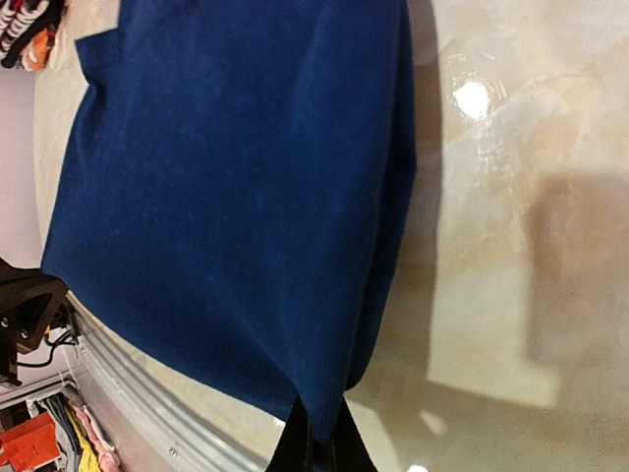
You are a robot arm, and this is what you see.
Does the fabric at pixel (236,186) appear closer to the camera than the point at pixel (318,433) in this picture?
nope
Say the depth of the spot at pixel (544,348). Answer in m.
It's roughly 0.079 m from the lens.
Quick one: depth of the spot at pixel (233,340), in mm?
Somewhere near 132 mm.
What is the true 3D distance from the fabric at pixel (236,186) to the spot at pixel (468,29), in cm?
~9.6 cm
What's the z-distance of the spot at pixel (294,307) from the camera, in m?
Estimated at 0.106 m.
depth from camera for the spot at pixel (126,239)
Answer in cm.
Roughly 16.7 cm.
